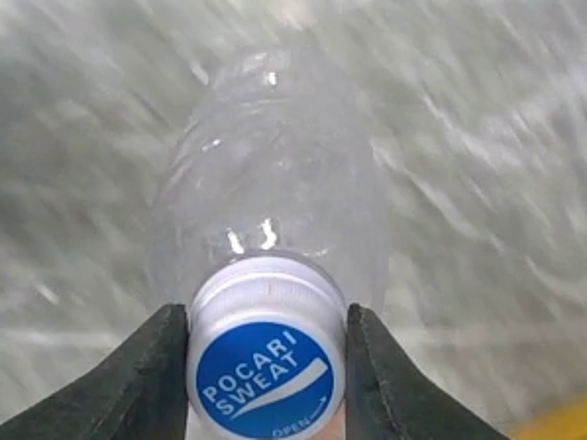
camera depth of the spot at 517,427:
43 cm
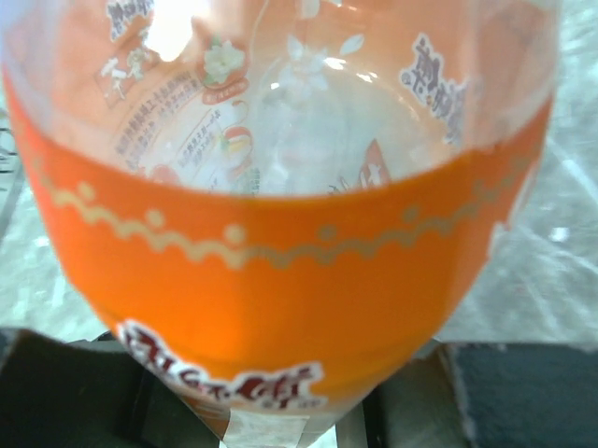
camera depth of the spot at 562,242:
19 cm
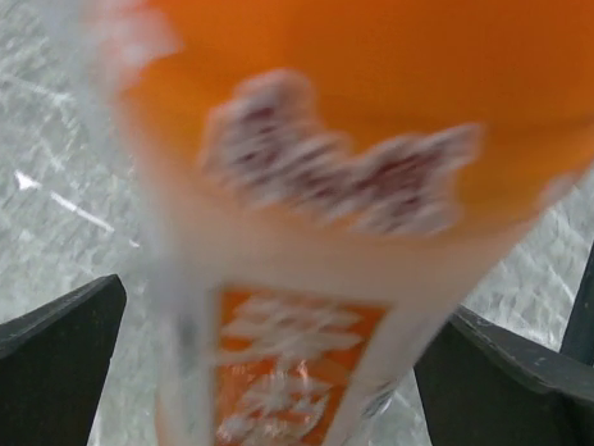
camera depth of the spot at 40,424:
10 cm
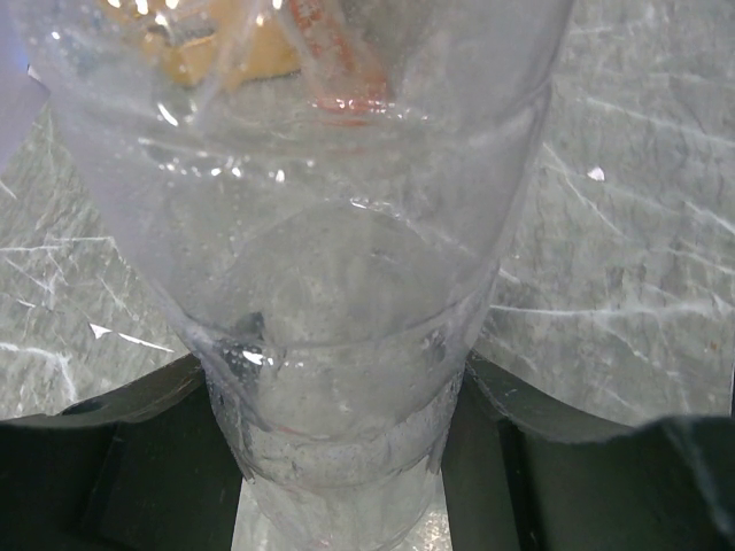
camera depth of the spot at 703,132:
25 cm
